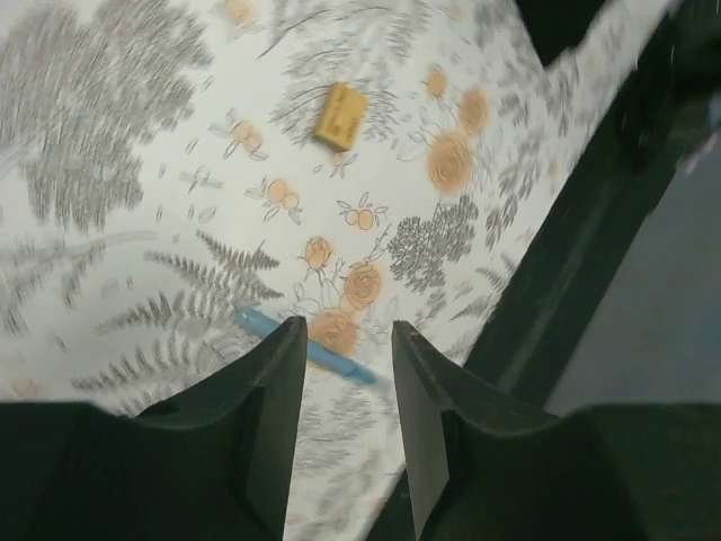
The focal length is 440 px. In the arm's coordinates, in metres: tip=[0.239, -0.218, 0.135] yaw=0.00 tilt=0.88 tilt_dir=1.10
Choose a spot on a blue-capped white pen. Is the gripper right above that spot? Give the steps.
Blue-capped white pen: pixel (249, 318)
Going straight down, the gripper lands at: (249, 283)
Offset right in the image ≈ -0.001 m
Offset up in the image ≈ -0.020 m
Image right, in the arm's axes = (cos(yaw), sin(yaw)) = (cos(0.00), sin(0.00)) = (1.000, 0.000)
Image up, in the arm's axes = (-sin(yaw), cos(yaw)) = (0.000, 1.000)
Move = offset right × image right + offset up × image up = -0.001 × (1.000, 0.000) + (-0.020) × (0.000, 1.000) = (-0.001, -0.020) m
Target = tip + move = (0.239, -0.218) + (-0.001, -0.020) = (0.238, -0.238) m
Length of the move = √((-0.001)² + (-0.020)²) = 0.02002 m
Lined up (within 0.02 m)? 0.02002 ≥ 0.02, so no
